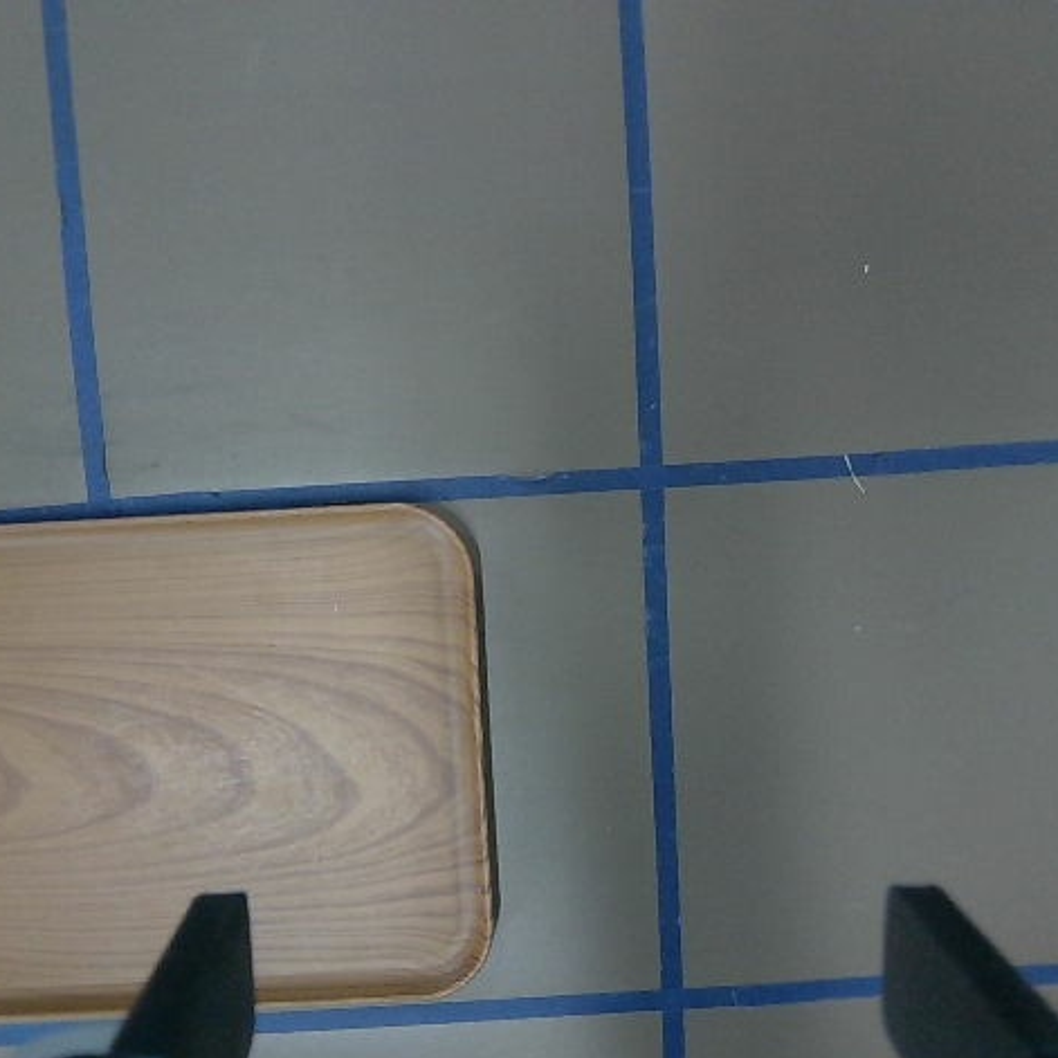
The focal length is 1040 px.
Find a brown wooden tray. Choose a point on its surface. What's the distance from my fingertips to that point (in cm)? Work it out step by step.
Where the fingertips would meet: at (560, 916), depth ≈ 16.0 cm
Brown wooden tray: at (57, 731), depth ≈ 46.7 cm
Ahead = object depth − fingertip depth = 46.7 − 16.0 = 30.7 cm
Right of the fingertips ≈ -20.2 cm
Down from the fingertips ≈ 2.7 cm
Total distance = √(ahead² + right² + down²) = √(30.7² + (-20.2)² + 2.7²) = 36.8 cm
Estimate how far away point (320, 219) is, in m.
0.448
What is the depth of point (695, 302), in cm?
45.2
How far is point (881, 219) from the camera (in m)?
0.449
